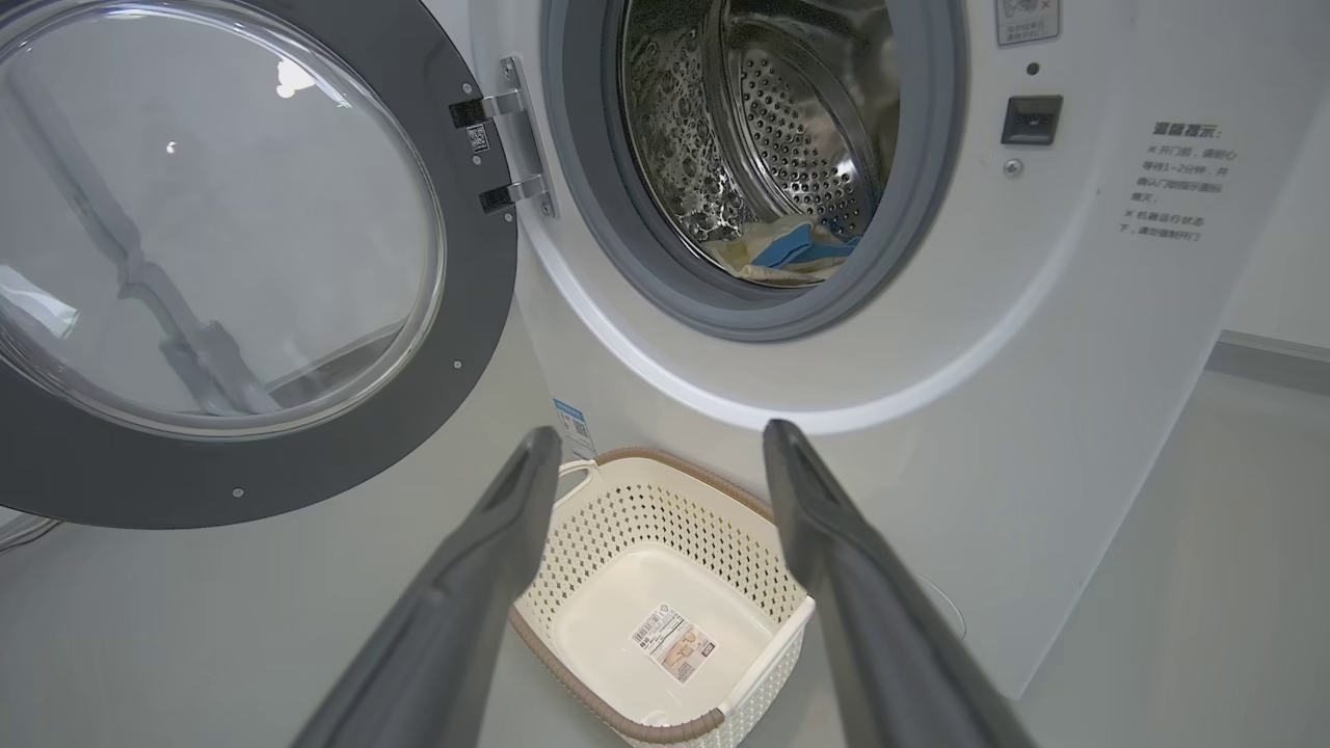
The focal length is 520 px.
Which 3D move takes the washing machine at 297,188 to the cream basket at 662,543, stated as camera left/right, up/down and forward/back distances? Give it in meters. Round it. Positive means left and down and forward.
(-0.27, 0.34, 0.25)
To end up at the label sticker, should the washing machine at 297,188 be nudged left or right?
right
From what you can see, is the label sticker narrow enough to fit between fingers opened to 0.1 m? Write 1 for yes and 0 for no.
1
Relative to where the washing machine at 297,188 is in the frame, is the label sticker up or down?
down
